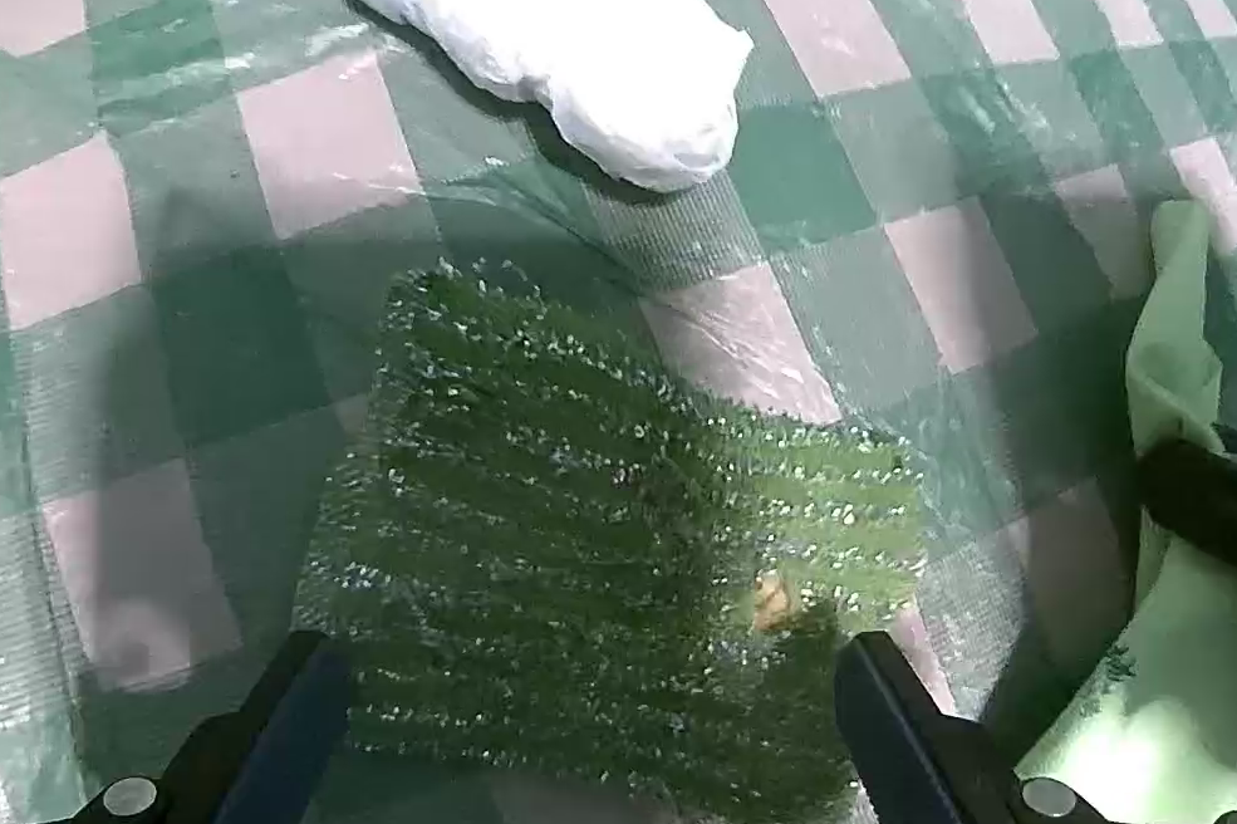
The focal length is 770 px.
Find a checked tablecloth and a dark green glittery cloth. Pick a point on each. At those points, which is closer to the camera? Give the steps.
Checked tablecloth: at (968, 3), depth ≈ 16.3 cm
Dark green glittery cloth: at (592, 554), depth ≈ 12.8 cm
Compare the depths: 12.8 < 16.3
Closer: dark green glittery cloth
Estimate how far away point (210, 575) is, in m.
0.120
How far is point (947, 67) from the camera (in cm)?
16.1
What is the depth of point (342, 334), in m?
0.132
